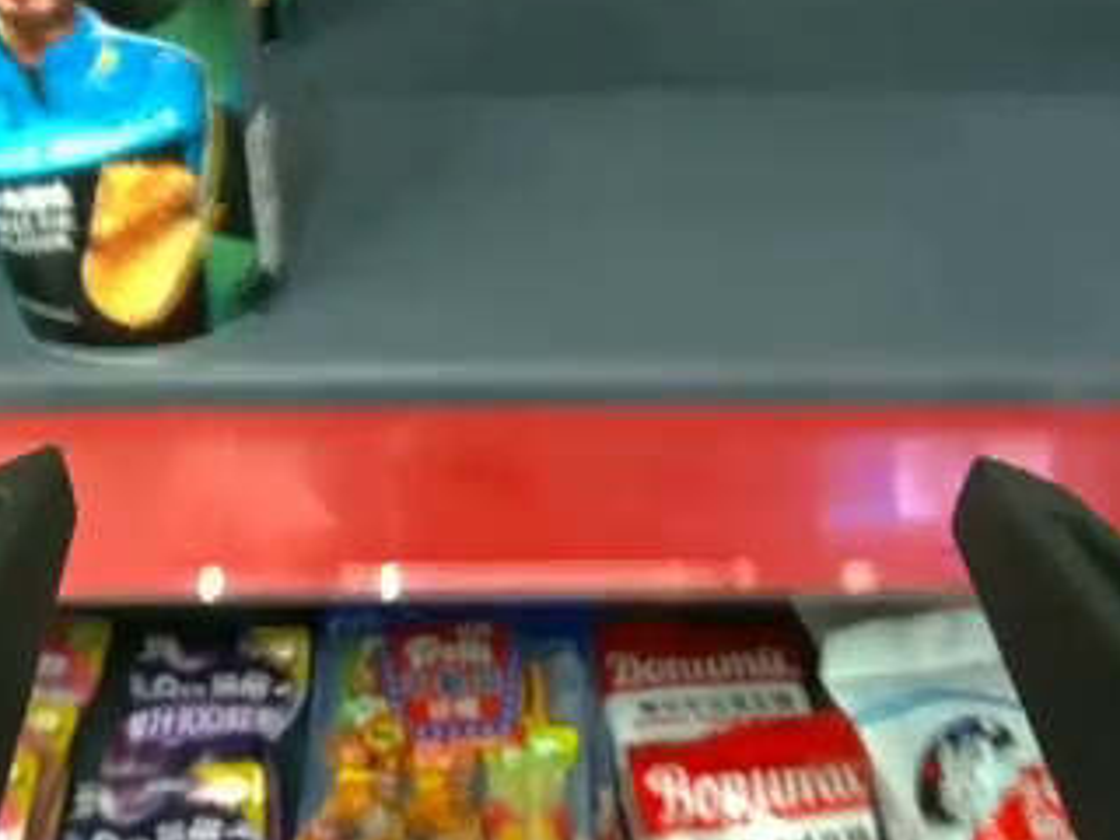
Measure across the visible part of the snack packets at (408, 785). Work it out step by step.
Real size ≈ 15.1 cm
Endpoints: (306, 783), (593, 791)
Size in the image = sqrt((593 - 306)^2 + (791 - 783)^2) = 287 px
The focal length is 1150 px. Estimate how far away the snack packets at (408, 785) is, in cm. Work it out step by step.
Depth = focal length * real size / size in the image = 1150 * 15.1 / 287 = 60.5 cm
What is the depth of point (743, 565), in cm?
25.0
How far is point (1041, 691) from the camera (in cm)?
11.0
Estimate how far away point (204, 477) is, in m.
0.24
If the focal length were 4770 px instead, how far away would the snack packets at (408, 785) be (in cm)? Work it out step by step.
Depth = focal length * real size / size in the image = 4770 * 15.1 / 287 = 251.0 cm
